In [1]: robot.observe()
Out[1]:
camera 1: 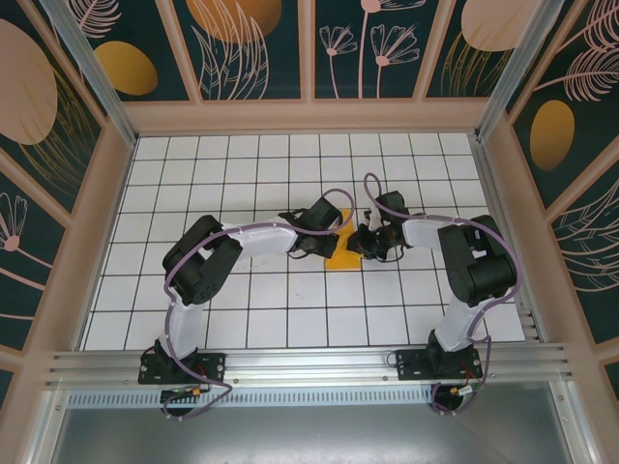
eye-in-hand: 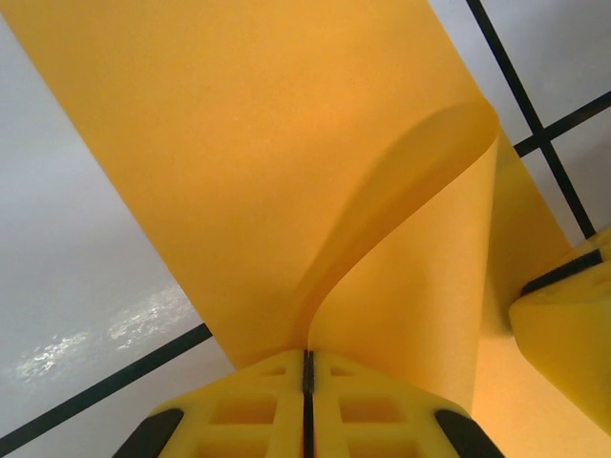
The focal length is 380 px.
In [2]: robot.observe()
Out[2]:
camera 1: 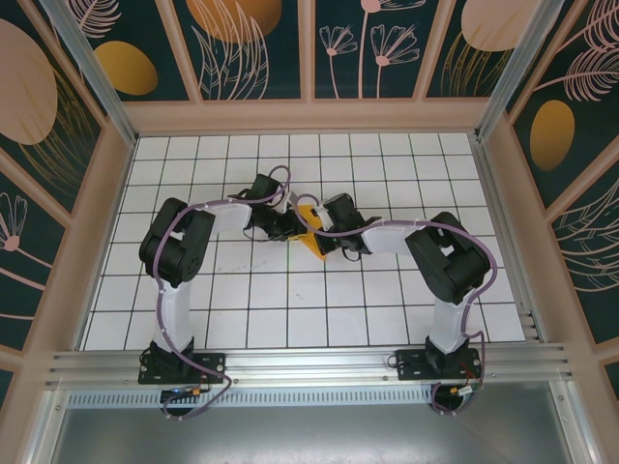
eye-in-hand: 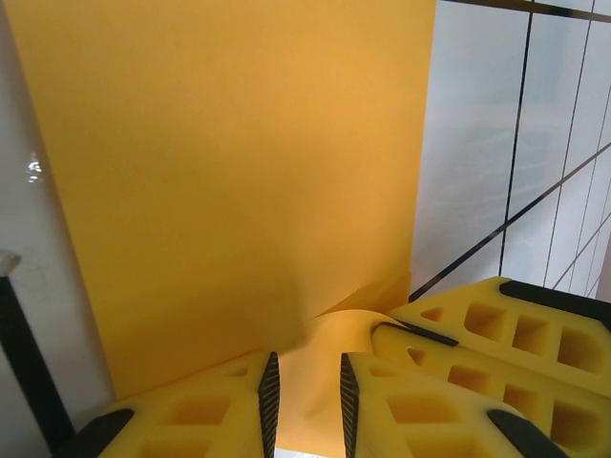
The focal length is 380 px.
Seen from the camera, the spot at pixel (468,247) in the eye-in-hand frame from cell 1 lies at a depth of 10.0 centimetres.
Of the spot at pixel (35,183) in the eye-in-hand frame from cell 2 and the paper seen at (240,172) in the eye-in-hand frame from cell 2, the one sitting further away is the paper seen at (240,172) in the eye-in-hand frame from cell 2.
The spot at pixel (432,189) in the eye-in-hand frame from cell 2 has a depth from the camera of 13.4 centimetres.
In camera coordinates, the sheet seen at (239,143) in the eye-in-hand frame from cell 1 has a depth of 9.5 centimetres.
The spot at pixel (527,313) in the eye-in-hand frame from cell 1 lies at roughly 9.1 centimetres from the camera.
